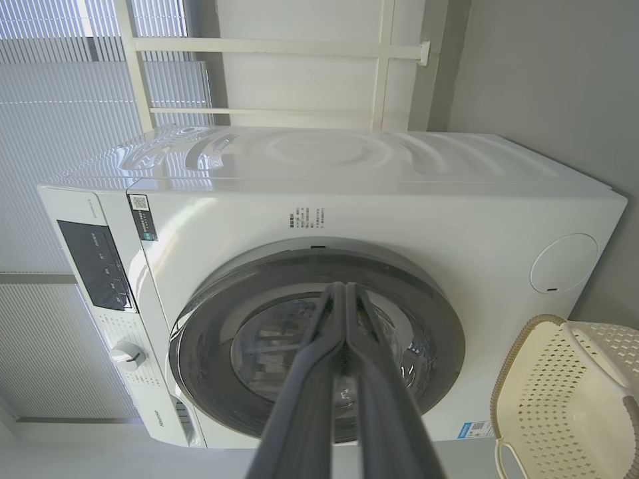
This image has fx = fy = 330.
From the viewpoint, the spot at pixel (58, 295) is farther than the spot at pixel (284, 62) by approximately 38.4 centimetres.
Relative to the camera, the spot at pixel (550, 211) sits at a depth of 42.0 centimetres.
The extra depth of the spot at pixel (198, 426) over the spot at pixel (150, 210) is 22.9 centimetres.
